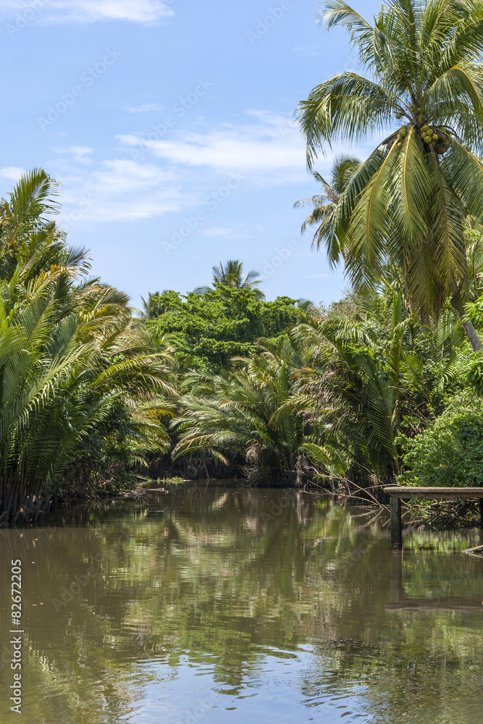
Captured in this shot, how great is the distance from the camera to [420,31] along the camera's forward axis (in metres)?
13.0

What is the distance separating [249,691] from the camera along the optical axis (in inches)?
197

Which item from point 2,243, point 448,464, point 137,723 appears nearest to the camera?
point 137,723

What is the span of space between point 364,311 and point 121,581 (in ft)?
44.3

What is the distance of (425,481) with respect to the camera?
13.5 m

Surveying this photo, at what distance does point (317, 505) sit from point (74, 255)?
10.1 meters

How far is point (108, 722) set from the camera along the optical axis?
4430 mm

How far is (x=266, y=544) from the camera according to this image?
493 inches

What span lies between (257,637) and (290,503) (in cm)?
1584

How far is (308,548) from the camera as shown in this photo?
1200 cm

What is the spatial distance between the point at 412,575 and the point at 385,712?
16.6 ft

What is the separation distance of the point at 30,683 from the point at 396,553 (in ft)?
23.4

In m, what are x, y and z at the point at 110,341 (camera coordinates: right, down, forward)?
(-2.96, -0.47, 15.94)

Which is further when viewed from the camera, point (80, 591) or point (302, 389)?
point (302, 389)

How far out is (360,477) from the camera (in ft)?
68.8

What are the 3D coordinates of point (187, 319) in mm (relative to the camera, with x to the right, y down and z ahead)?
(-2894, -2288, 38125)

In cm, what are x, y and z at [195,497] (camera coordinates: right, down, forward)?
(-158, 463, 2406)

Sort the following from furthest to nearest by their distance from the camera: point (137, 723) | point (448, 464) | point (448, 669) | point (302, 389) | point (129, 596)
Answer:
point (302, 389), point (448, 464), point (129, 596), point (448, 669), point (137, 723)

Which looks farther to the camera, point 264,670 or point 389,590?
point 389,590

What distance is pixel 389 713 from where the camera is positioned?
448 centimetres

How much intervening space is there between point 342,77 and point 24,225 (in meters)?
7.63

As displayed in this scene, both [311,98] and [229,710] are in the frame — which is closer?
[229,710]

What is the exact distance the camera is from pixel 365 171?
1340 cm
